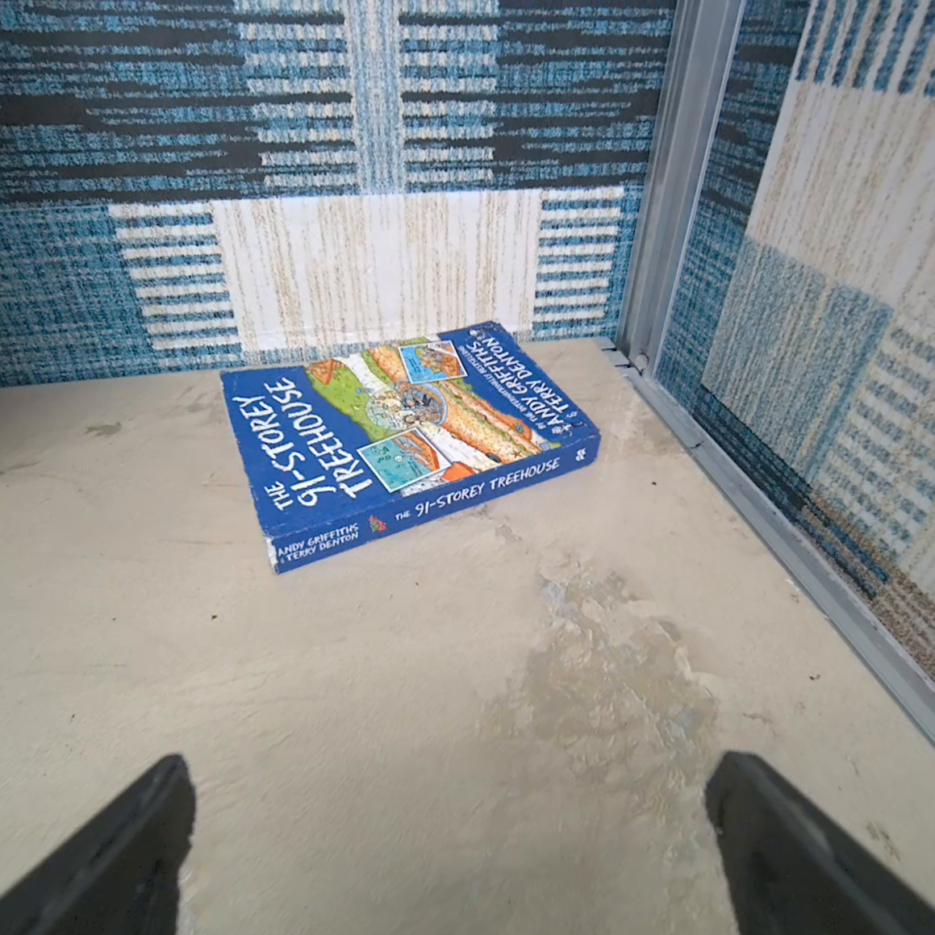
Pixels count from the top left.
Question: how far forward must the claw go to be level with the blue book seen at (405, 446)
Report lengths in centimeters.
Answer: 22.0

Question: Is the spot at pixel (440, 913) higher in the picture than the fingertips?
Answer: no

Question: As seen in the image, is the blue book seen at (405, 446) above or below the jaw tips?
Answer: above

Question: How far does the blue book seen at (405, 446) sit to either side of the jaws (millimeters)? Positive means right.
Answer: -33

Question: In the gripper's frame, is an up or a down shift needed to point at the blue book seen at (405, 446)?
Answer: down

